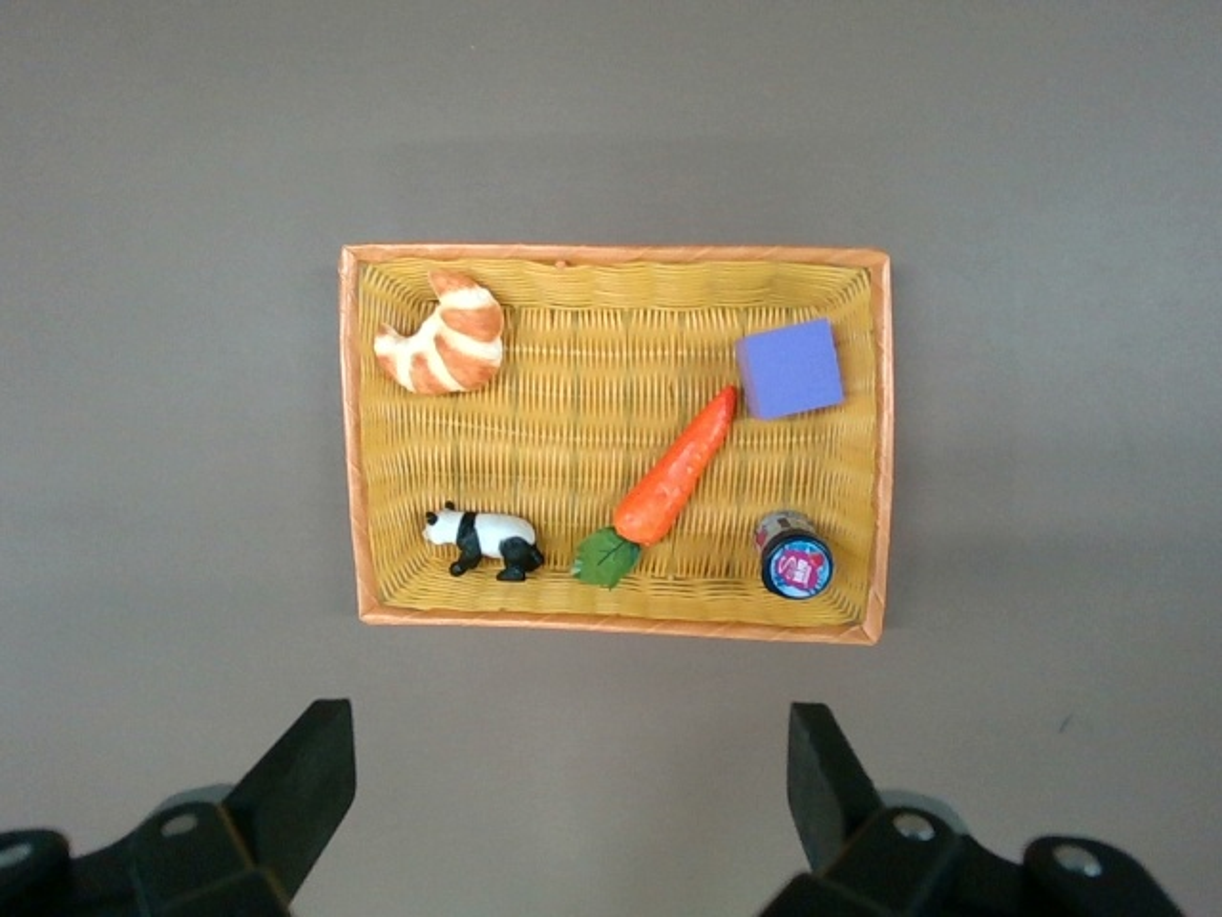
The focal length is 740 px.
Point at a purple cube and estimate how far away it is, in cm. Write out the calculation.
Location: (787, 363)
Endpoints: (744, 380), (837, 359)
Apparent size = √((837 - 744)² + (380 - 359)²) = 95 px
Real size ≈ 6.6 cm
Distance from the camera = focal length × real size / apparent size = 740 × 6.6 / 95 = 51.4 cm
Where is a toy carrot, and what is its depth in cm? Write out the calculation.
Location: (646, 514)
Endpoints: (584, 582), (732, 419)
Apparent size = √((732 - 584)² + (582 - 419)²) = 220 px
Real size ≈ 16.9 cm
Distance from the camera = focal length × real size / apparent size = 740 × 16.9 / 220 = 56.8 cm
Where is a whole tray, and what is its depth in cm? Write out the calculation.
Location: (621, 335)
Endpoints: (346, 441), (891, 445)
Apparent size = √((891 - 346)² + (445 - 441)²) = 545 px
Real size ≈ 39.8 cm
Distance from the camera = focal length × real size / apparent size = 740 × 39.8 / 545 = 54.0 cm
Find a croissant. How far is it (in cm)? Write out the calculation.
Location: (455, 352)
Endpoints: (406, 387), (489, 293)
Apparent size = √((489 - 406)² + (387 - 293)²) = 125 px
Real size ≈ 9.6 cm
Distance from the camera = focal length × real size / apparent size = 740 × 9.6 / 125 = 56.8 cm
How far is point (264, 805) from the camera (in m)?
0.12
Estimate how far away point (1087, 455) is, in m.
0.58
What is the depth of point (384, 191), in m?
0.59
